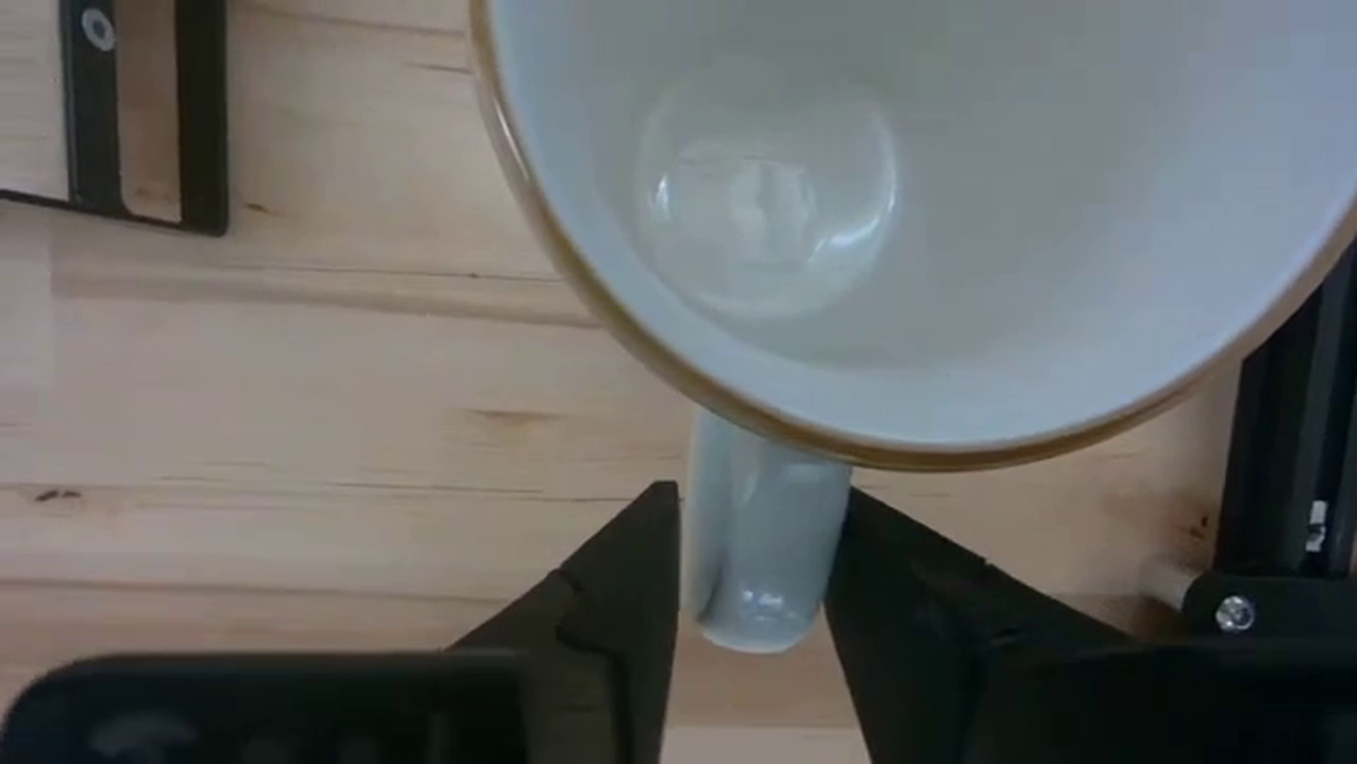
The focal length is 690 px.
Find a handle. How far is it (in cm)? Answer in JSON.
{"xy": [766, 501], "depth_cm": 8.7}
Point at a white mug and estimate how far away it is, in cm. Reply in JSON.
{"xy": [1071, 211], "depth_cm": 9.2}
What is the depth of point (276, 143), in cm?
17.4
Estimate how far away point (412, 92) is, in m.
0.17
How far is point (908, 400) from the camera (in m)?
0.07
